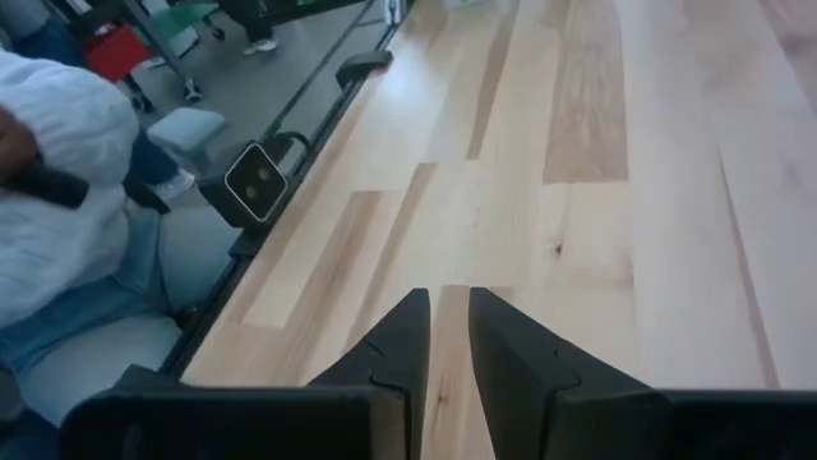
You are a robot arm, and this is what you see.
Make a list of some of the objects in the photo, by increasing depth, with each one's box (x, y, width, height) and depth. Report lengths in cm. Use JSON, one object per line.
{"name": "black camera", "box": [199, 142, 90, 87], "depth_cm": 28.1}
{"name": "light blue stool", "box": [147, 107, 80, 65], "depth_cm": 69.6}
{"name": "red chair", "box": [83, 26, 70, 86], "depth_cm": 259.3}

